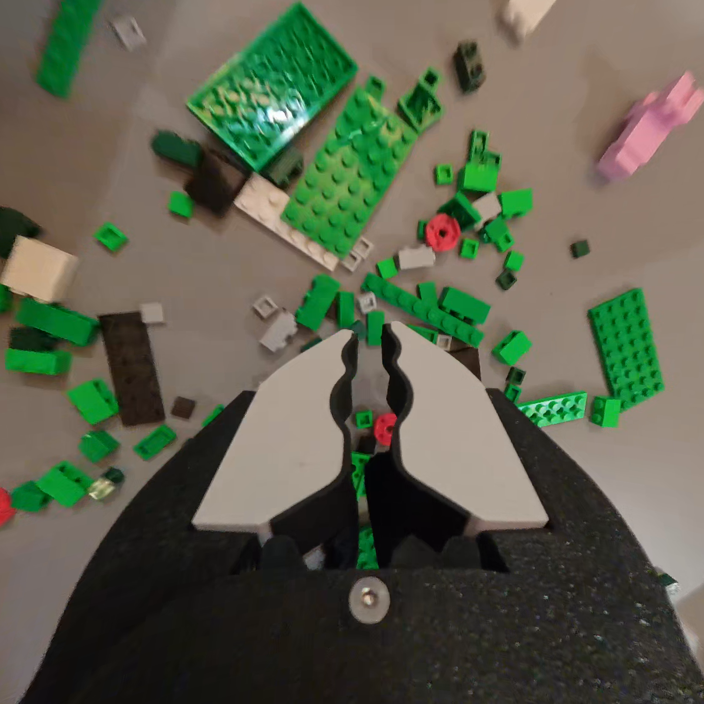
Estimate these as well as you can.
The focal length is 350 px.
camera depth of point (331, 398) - 92 mm
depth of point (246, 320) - 161 mm
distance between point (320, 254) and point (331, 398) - 87 mm
